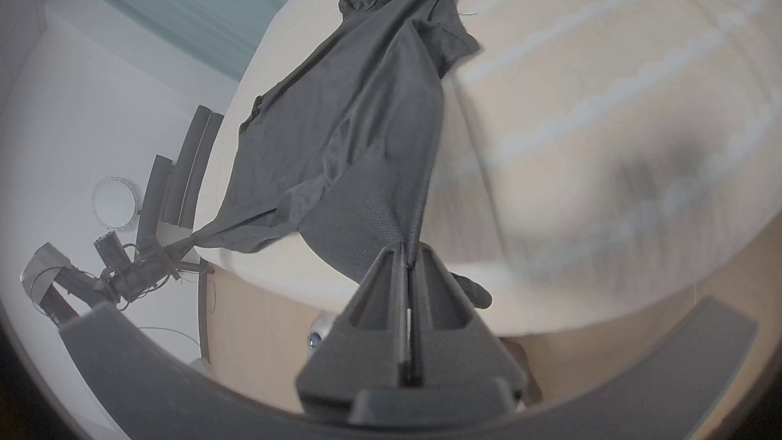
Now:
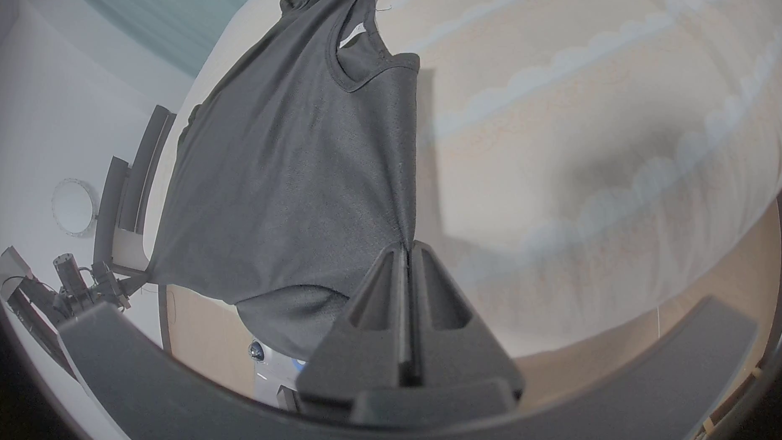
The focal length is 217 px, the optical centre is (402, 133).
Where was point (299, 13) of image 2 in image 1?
[367, 14]
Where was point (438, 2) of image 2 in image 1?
[527, 10]
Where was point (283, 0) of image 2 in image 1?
[342, 1]
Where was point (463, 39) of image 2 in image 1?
[561, 49]
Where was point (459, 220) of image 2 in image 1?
[579, 206]
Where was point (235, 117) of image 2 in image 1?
[313, 117]
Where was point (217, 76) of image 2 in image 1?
[272, 77]
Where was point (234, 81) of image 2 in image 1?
[299, 81]
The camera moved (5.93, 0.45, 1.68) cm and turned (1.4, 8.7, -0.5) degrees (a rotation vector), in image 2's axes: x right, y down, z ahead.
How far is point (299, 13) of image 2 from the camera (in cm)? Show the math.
In image 1: (367, 14)
Lens distortion: too large to triangulate
Estimated depth ~ 30.0 cm
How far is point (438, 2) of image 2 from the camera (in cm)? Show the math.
In image 1: (527, 10)
Lens distortion: too large to triangulate
Estimated depth ~ 17.2 cm
